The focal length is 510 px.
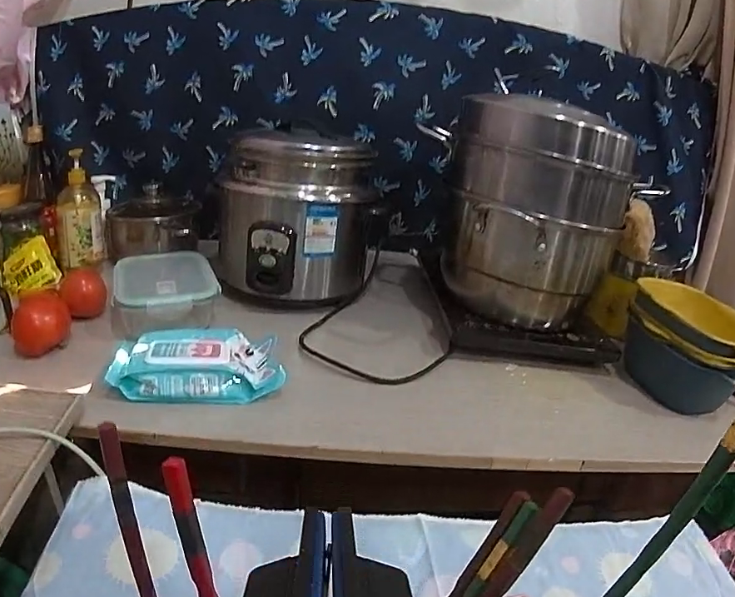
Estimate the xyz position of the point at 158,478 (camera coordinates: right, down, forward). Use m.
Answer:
(-0.227, 0.191, 0.499)

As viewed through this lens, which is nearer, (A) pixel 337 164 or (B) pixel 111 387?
(B) pixel 111 387

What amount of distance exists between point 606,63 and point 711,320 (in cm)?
55.4

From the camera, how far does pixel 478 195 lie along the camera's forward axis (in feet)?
2.260

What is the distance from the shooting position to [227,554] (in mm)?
368

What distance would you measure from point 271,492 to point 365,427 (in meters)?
0.129

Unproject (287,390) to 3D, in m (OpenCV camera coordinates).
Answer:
(-0.092, 0.106, 0.579)

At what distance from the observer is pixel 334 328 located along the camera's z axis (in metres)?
0.749

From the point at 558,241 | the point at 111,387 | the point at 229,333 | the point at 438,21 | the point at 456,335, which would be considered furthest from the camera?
the point at 438,21

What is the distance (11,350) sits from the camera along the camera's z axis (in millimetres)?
581

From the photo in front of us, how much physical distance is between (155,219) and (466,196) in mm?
519

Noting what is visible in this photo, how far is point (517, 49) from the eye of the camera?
0.897 m

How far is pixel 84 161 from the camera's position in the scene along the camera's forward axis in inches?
37.40

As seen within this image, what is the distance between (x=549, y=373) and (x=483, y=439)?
0.227 m

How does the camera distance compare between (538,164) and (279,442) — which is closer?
(279,442)

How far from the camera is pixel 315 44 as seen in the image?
0.880 meters

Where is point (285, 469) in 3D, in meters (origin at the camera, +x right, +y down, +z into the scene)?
(-0.087, 0.181, 0.521)

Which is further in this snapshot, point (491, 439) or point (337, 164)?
point (337, 164)

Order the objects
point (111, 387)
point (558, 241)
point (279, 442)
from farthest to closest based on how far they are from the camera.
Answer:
1. point (558, 241)
2. point (111, 387)
3. point (279, 442)

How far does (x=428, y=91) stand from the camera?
0.927 metres

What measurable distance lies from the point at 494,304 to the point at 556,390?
0.498ft

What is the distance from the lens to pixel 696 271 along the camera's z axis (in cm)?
96.0

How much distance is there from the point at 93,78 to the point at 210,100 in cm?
25.9
